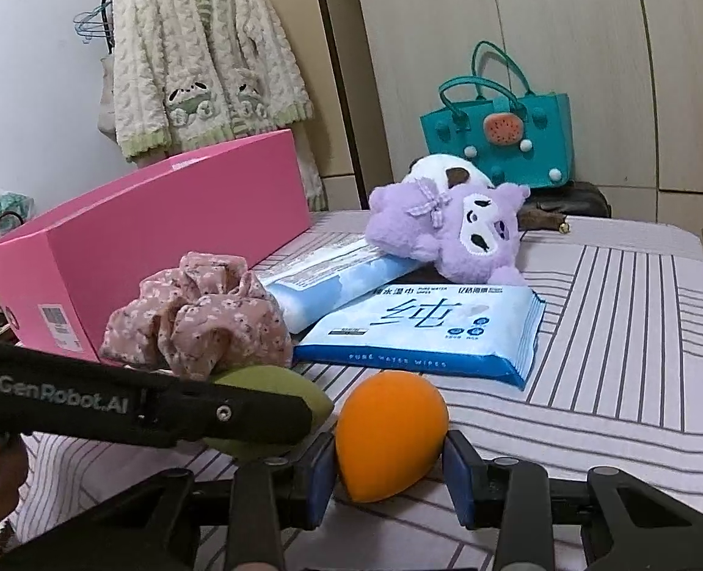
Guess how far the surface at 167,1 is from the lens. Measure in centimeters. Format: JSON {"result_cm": 96.8}
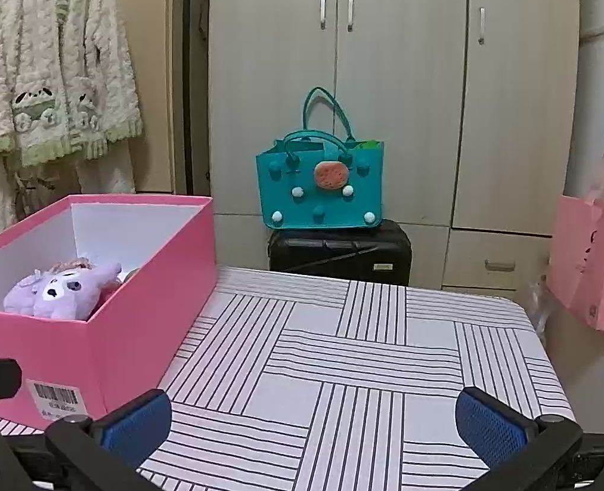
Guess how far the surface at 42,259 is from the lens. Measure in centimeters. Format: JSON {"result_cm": 47.2}
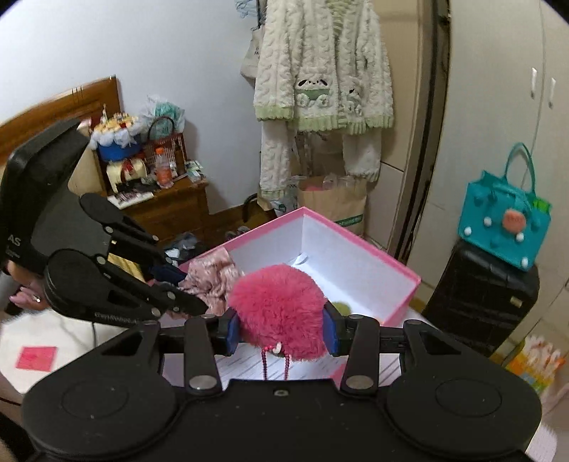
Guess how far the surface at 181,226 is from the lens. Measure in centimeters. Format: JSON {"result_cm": 112.6}
